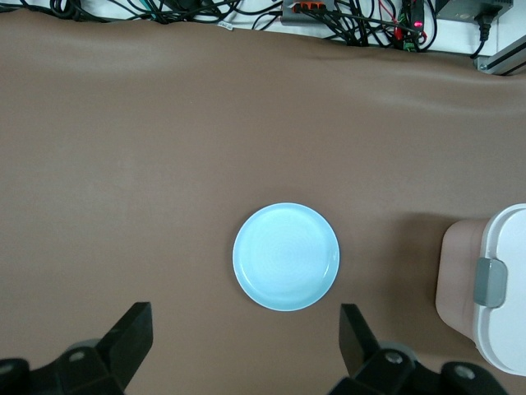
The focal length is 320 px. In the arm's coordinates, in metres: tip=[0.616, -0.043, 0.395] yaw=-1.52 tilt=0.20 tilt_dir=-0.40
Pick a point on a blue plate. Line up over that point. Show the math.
Blue plate: pixel (287, 257)
Going straight down, the gripper lands at: (240, 259)
Gap right in the image ≈ 0.082 m
Gap up in the image ≈ -0.001 m
Image right, in the arm's axes = (cos(yaw), sin(yaw)) = (cos(-1.52), sin(-1.52)) = (0.051, -0.999)
Image up, in the arm's axes = (-sin(yaw), cos(yaw)) = (0.999, 0.051)
Move = gap right × image right + gap up × image up = 0.082 × (0.051, -0.999) + (-0.001) × (0.999, 0.051) = (0.003, -0.082) m
Target = tip + move = (0.616, -0.043) + (0.003, -0.082) = (0.619, -0.125) m
Length of the move = √(0.003² + (-0.082)²) = 0.082 m
Lined up to begin with (within 0.02 m)? 0.082 ≥ 0.02, so no
